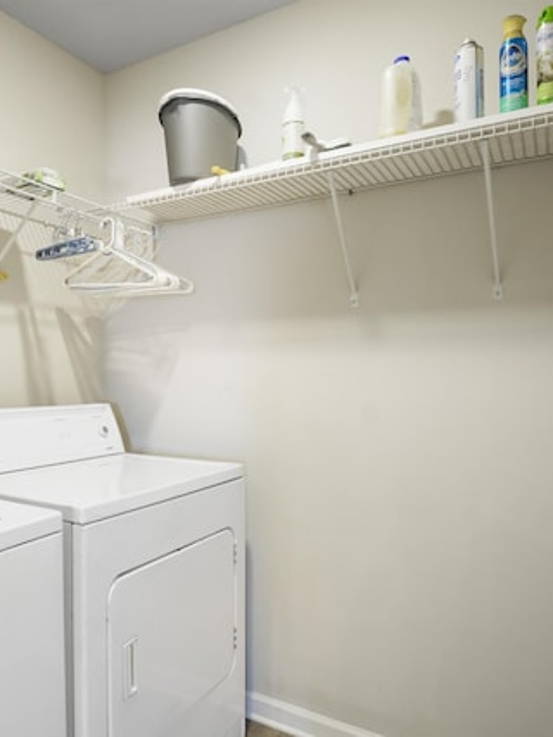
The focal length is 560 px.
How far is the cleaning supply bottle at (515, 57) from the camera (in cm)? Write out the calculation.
Opposite edges: (514, 14), (513, 110)
True size ≈ 23.1 cm
Size in the image = √((514 - 513)² + (110 - 14)²) = 96 px
Distance = focal length · true size / size in the image = 560 · 23.1 / 96 = 134.8 cm
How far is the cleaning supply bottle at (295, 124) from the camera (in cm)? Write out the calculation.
Opposite edges: (293, 89), (293, 158)
True size ≈ 21.3 cm
Size in the image = 158 - 89 = 69 px
Distance = focal length · true size / size in the image = 560 · 21.3 / 69 = 172.9 cm
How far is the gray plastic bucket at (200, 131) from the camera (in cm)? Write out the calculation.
Opposite edges: (193, 87), (192, 182)
True size ≈ 30.6 cm
Size in the image = √((193 - 192)² + (182 - 87)²) = 95 px
Distance = focal length · true size / size in the image = 560 · 30.6 / 95 = 180.4 cm
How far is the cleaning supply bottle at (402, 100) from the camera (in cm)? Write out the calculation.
Opposite edges: (401, 55), (401, 134)
True size ≈ 21.7 cm
Size in the image = 134 - 55 = 79 px
Distance = focal length · true size / size in the image = 560 · 21.7 / 79 = 153.8 cm
